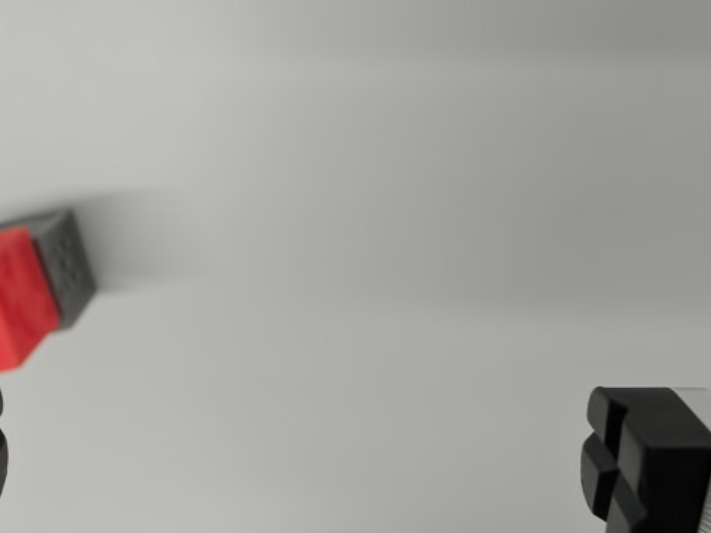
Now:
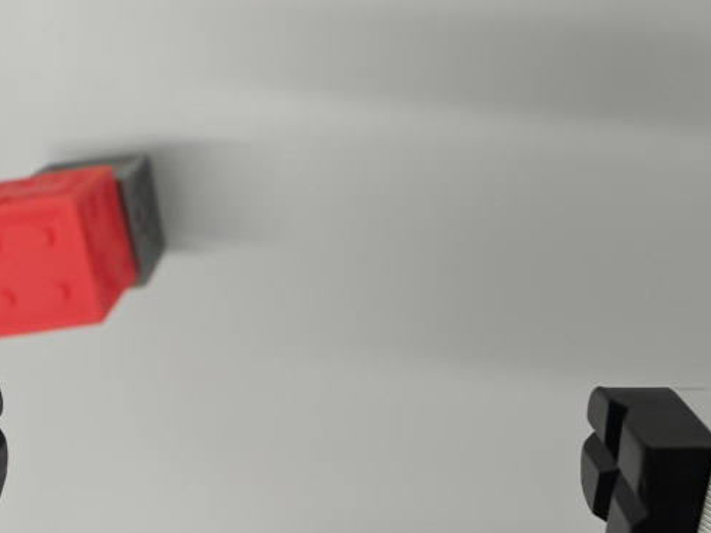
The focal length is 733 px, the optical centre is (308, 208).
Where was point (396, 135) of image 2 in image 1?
[291, 171]
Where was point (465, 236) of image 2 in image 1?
[364, 254]
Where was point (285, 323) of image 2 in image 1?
[213, 347]
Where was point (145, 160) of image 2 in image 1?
[69, 213]
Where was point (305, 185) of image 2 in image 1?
[215, 222]
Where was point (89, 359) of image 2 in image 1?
[41, 395]
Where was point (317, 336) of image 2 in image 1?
[243, 356]
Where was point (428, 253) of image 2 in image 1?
[334, 273]
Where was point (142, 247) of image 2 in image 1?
[68, 293]
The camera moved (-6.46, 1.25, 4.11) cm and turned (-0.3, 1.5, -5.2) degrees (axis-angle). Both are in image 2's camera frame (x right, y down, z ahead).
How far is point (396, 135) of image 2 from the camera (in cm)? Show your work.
In image 1: (291, 171)
Lens distortion: small
Corrected for the turn = (291, 171) rotated by (0.3, -1.5, 5.2) degrees = (275, 165)
Shift in x = 275 - 396 = -121 px
Pixels from centre = 275 - 308 = -33 px
Depth = (focal length · move right - pixels from centre · move ahead) / shift = (733 · (-6.46) - (-33) · 4.11) / (-121) = (-4735.18 - (-135.63)) / (-121) = -4599.55 / (-121) = 38.0 cm
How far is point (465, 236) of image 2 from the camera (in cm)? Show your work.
In image 1: (364, 254)
Lens distortion: small
Corrected for the turn = (364, 254) rotated by (0.3, -1.5, 5.2) degrees = (341, 254)
Shift in x = 341 - 465 = -124 px
Pixels from centre = 341 - 308 = 33 px
Depth = (focal length · move right - pixels from centre · move ahead) / shift = (733 · (-6.46) - 33 · 4.11) / (-124) = (-4735.18 - 135.63) / (-124) = -4870.81 / (-124) = 39.3 cm
